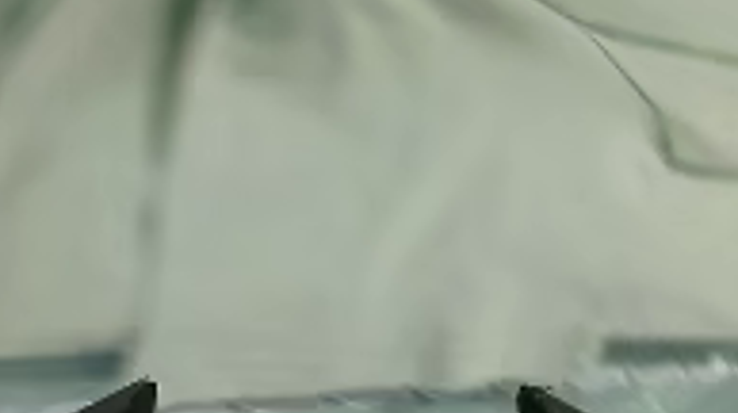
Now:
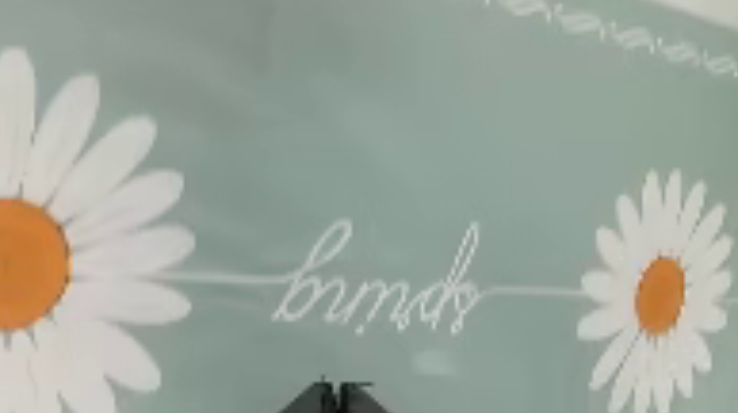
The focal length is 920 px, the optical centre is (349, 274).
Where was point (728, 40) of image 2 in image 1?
out of view
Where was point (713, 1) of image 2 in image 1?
out of view
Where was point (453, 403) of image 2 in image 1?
out of view
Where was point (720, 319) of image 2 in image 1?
out of view
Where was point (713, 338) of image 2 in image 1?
out of view
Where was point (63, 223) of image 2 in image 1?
out of view
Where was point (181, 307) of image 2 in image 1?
out of view
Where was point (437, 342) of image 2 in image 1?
out of view
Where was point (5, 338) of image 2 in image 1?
out of view
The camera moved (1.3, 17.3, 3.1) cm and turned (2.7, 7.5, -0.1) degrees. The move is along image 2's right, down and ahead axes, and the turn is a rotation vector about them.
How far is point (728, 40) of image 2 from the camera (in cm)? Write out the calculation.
Same point in image 1: out of view, so can't triangulate
Estimated depth: about 44.3 cm
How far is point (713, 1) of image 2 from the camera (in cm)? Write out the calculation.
Same point in image 1: out of view, so can't triangulate
Estimated depth: about 43.2 cm
